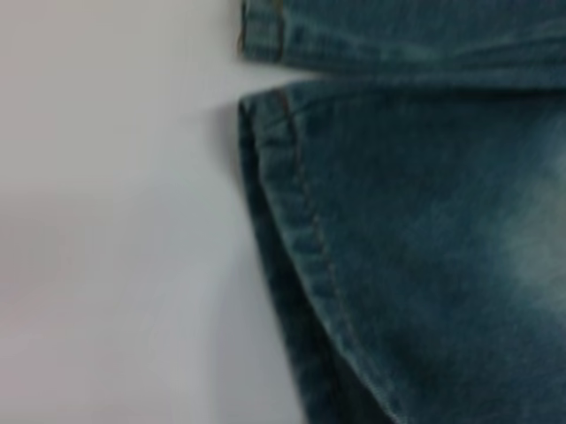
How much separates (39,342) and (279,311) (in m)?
0.096

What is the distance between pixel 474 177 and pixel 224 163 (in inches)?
4.17

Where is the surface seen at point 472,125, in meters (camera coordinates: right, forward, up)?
(0.083, 0.230, 0.038)

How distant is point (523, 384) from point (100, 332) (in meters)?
0.166

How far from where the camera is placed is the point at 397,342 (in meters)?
0.215

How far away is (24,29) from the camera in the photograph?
9.71 inches

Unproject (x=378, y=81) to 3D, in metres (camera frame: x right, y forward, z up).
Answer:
(0.042, 0.223, 0.055)

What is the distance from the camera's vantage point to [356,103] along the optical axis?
0.744ft

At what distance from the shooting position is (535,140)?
22.7 cm

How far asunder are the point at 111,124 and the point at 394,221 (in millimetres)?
129

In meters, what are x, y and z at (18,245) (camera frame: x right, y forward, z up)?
(-0.107, 0.224, -0.013)

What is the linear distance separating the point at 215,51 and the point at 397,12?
0.084 meters

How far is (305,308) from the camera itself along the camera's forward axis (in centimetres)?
21.7

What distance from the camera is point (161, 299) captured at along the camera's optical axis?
219 millimetres

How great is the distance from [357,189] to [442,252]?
43 millimetres

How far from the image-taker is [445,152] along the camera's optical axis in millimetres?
230

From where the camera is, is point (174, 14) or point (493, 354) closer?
point (493, 354)

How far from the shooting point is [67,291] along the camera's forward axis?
220mm

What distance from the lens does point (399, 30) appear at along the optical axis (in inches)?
9.60
